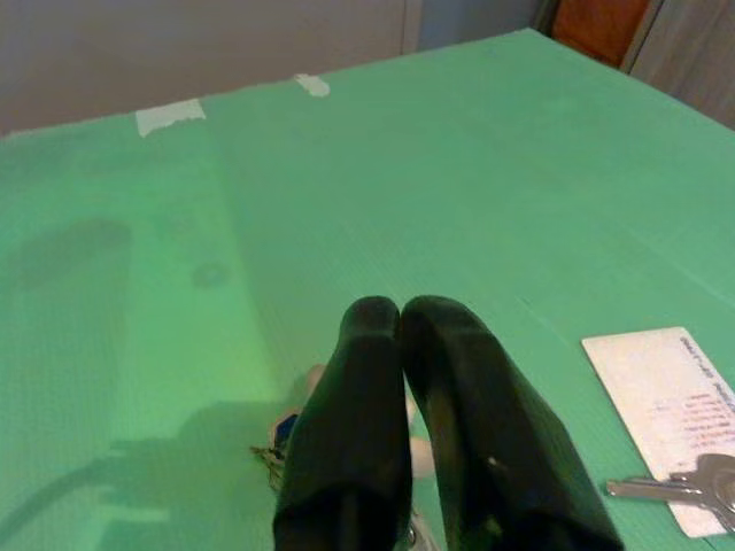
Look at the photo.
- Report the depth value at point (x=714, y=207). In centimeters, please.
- 26.0 centimeters.
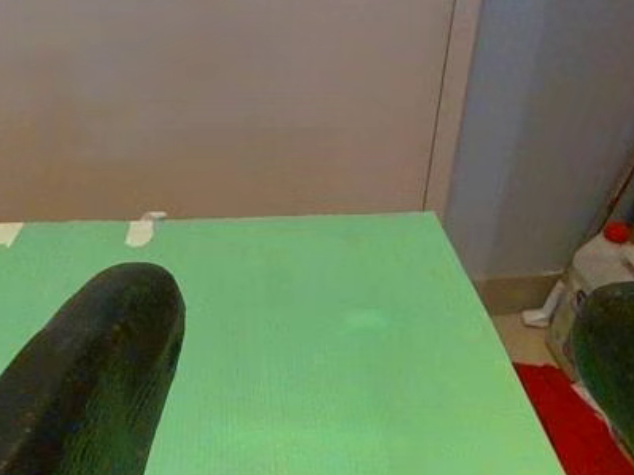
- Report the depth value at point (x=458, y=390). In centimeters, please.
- 36.2 centimeters.
